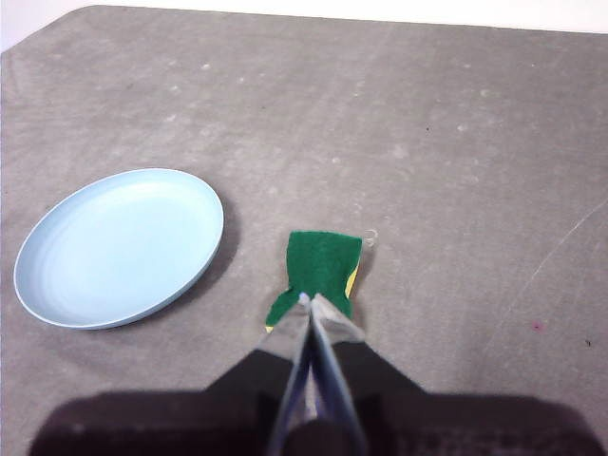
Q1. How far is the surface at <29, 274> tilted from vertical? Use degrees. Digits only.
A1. 58

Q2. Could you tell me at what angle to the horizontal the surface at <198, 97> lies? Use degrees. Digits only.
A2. 0

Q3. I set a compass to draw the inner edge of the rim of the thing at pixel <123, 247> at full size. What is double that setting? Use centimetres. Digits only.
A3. 19

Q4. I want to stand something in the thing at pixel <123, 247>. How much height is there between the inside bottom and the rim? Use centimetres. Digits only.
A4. 2

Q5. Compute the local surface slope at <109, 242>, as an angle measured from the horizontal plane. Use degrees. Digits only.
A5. 1

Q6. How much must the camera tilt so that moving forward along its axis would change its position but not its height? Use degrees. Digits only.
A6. 48

